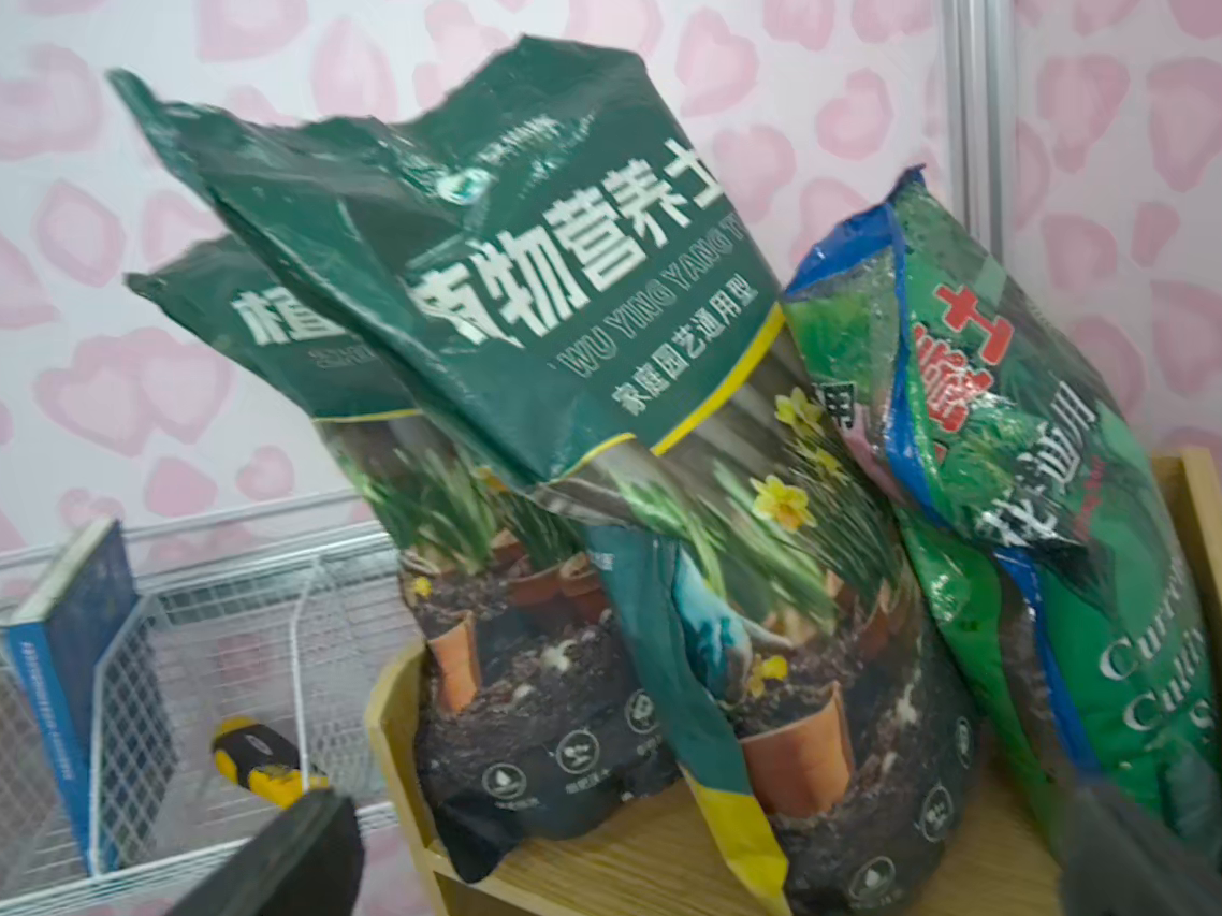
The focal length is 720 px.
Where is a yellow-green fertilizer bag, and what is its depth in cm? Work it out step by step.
Pixel: (974, 409)
Edge pixels: (926, 589), (1152, 473)
Apparent size = sqrt((1152 - 926)**2 + (589 - 473)**2) = 254 px
Real size ~ 8.8 cm
Distance = focal length * real size / apparent size = 720 * 8.8 / 254 = 24.9 cm
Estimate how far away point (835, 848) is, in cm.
21.6
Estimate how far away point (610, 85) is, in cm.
30.3
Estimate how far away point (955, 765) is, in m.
0.249
